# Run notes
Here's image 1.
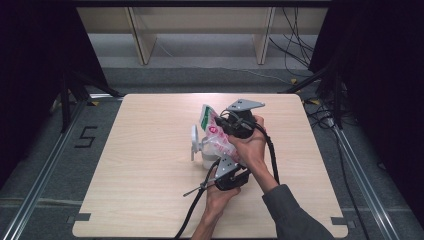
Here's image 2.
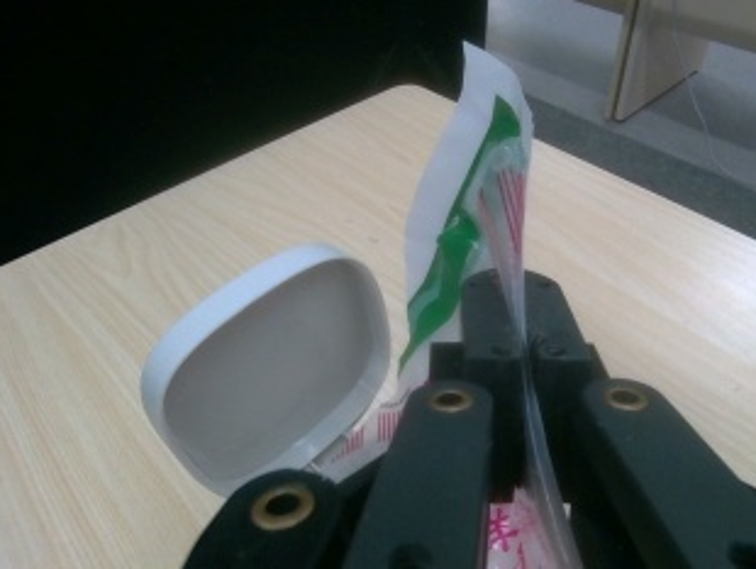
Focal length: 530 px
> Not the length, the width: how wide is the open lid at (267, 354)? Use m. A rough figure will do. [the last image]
0.07 m
